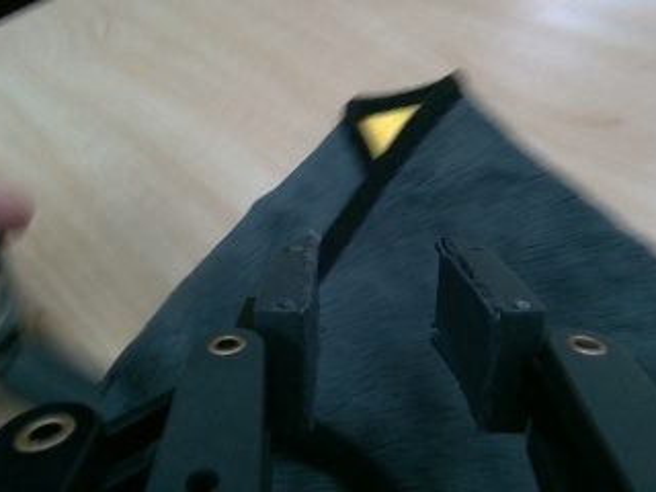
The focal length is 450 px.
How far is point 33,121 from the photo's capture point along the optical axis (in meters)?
0.251

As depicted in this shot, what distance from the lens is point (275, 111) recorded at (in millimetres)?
223

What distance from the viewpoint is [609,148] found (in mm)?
179

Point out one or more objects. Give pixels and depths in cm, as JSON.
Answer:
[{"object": "grey cloth", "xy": [525, 236], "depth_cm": 15.9}]

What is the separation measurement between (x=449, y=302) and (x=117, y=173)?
183mm

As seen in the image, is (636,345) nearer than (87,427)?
No

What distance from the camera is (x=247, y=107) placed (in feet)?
0.749

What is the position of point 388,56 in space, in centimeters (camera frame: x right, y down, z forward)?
(3.2, -10.1, 23.5)

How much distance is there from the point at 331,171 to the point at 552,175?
3.52 inches

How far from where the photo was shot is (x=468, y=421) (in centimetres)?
11.0

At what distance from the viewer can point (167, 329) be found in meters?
0.153

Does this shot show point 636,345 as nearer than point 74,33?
Yes

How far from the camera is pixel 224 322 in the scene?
154 millimetres

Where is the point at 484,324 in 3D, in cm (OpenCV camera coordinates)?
(2.6, 1.3, 7.2)

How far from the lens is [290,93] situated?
0.753ft

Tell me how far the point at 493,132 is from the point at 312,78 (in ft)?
0.322

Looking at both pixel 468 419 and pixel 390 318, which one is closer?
pixel 468 419
